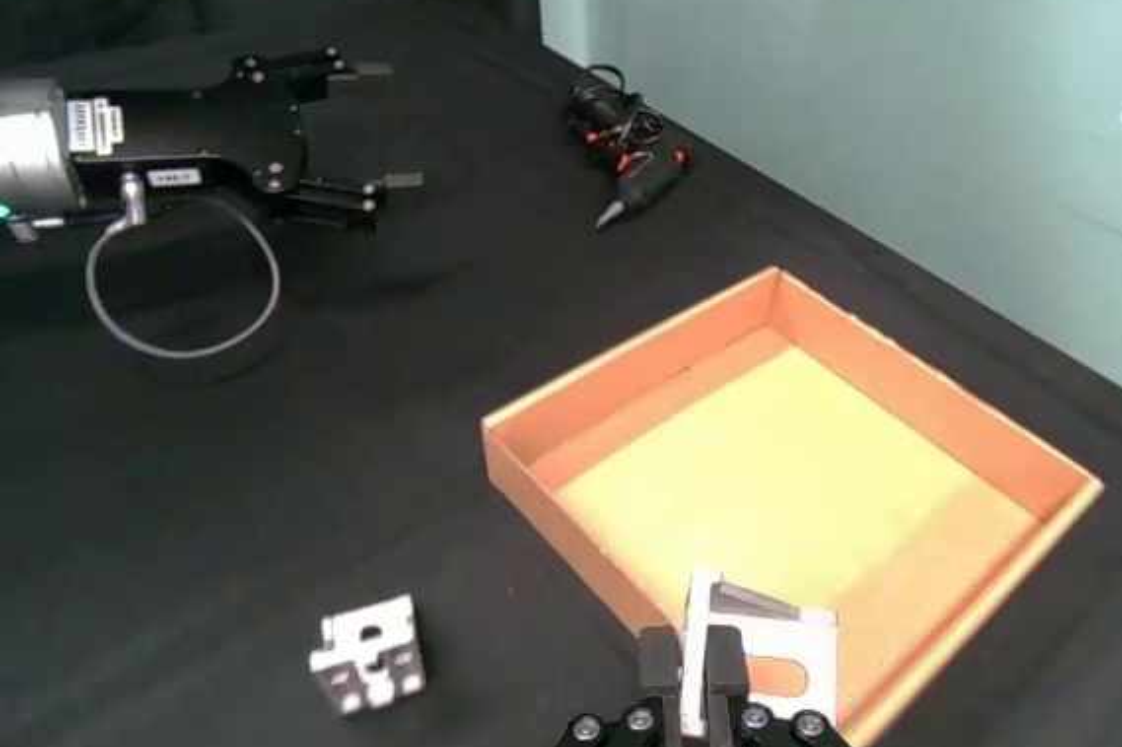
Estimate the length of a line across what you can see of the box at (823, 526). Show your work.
Real size ≈ 20.4 cm
Edge pixels: (582, 364), (976, 629)
Size in pixels = √((976 - 582)² + (629 - 364)²) = 475 px
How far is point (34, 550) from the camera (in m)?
0.33
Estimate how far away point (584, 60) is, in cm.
116.6
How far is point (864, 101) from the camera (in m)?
0.82
